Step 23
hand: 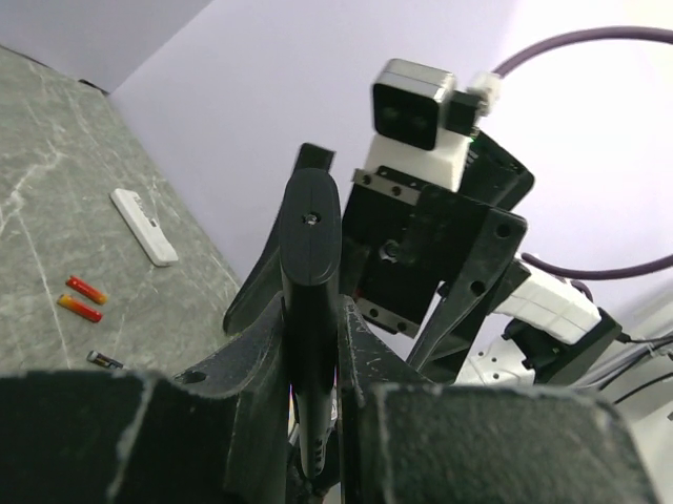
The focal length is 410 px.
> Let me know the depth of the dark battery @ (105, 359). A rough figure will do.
approximately 16 inches
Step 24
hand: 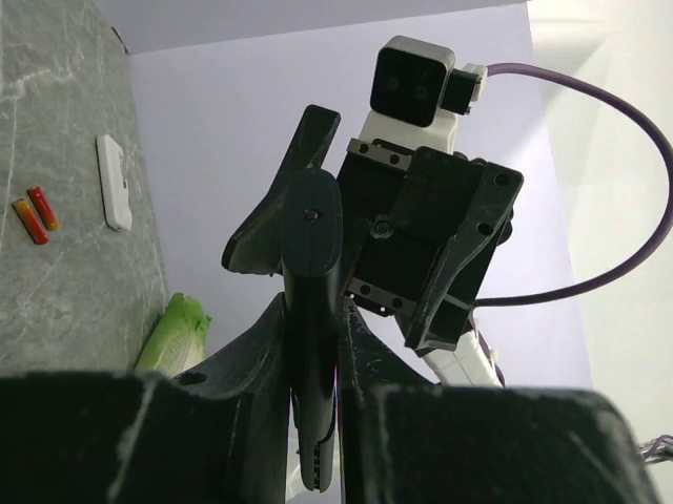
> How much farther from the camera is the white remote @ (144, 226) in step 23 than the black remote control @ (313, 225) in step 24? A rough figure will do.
20 inches
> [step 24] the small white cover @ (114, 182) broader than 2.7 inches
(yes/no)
no
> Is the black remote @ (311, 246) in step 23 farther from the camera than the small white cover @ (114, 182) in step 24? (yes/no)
no
